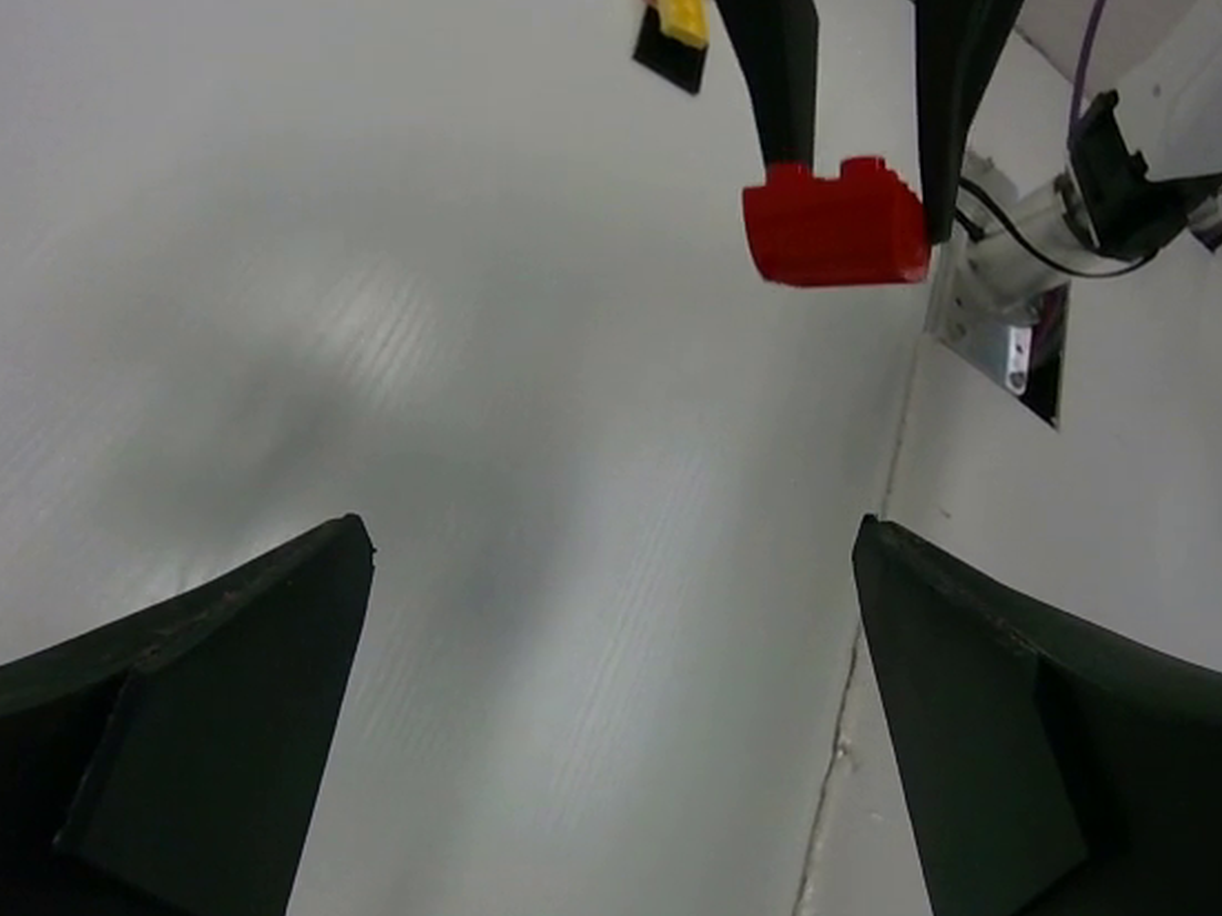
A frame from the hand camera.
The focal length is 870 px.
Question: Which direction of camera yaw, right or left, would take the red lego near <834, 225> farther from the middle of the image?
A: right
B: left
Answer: B

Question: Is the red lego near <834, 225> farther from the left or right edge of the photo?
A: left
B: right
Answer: A

